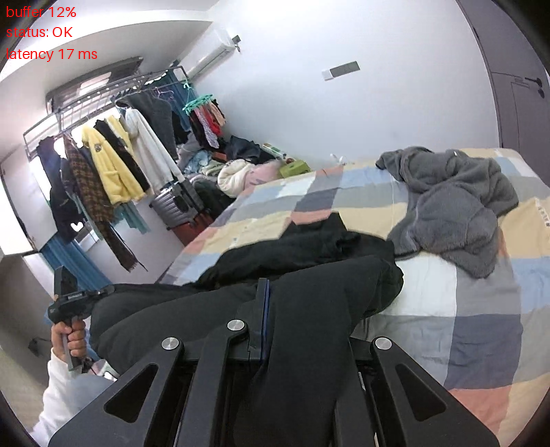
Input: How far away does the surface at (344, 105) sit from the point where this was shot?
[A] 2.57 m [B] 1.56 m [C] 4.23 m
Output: B
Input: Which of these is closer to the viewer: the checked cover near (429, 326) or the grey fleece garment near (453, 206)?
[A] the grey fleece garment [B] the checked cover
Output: B
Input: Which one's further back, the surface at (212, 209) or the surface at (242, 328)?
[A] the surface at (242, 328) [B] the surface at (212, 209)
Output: B
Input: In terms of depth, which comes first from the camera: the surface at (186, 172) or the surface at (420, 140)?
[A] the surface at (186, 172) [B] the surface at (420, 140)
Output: B
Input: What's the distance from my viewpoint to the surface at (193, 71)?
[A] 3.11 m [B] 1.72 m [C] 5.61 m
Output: B
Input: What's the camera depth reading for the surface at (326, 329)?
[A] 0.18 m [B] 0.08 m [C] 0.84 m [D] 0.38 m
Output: B
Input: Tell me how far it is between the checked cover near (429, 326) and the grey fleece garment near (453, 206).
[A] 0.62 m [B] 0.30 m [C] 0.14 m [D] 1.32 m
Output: B
